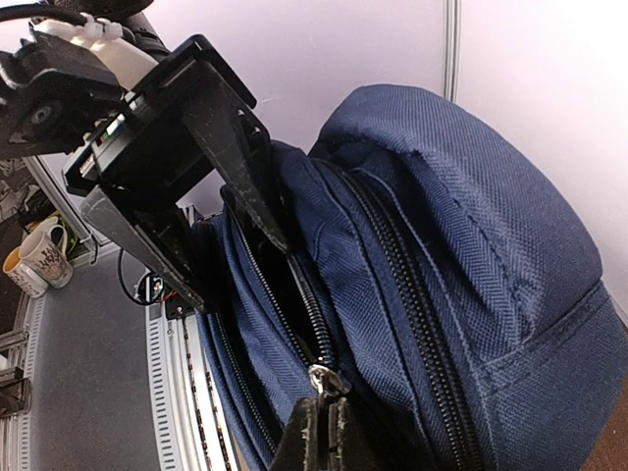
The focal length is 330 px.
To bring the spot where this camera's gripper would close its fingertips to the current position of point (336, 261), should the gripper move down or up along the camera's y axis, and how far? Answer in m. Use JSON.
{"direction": "up", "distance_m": 0.045}

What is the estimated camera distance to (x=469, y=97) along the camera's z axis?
74.3cm

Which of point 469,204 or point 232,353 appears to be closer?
point 469,204

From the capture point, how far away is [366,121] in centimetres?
11.7

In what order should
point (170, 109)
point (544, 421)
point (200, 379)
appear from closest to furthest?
point (544, 421) → point (170, 109) → point (200, 379)

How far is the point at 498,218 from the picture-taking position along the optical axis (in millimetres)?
76

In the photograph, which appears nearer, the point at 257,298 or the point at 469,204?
the point at 469,204

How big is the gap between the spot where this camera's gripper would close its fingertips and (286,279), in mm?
52

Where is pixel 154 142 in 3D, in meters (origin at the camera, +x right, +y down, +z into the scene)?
(-0.074, -0.041, 0.134)

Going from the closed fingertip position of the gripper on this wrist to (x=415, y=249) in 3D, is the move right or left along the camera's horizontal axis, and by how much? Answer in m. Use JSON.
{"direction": "right", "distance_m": 0.026}

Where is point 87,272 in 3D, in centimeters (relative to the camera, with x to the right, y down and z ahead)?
(-57.8, 9.7, 69.0)

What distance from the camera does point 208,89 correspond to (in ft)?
0.392

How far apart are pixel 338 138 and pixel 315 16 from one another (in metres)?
0.602

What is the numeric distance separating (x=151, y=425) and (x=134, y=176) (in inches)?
19.33

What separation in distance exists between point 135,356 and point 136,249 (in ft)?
1.728

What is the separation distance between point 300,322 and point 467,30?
2.707ft

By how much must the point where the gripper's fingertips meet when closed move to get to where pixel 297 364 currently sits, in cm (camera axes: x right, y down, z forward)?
(-0.9, -1.1, 1.2)

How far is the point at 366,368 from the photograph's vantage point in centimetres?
8.9

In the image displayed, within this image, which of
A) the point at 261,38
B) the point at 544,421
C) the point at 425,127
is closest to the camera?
the point at 544,421

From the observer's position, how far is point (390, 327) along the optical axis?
8.6 cm

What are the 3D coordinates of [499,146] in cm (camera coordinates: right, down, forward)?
(5.5, -2.6, 8.9)

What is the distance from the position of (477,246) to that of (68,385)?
0.745m

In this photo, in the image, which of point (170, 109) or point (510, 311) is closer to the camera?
point (510, 311)

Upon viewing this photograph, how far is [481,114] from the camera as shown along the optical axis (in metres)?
0.727

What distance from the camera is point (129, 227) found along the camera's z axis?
128mm

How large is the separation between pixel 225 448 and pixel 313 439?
0.462 meters

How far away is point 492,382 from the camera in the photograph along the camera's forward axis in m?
0.070
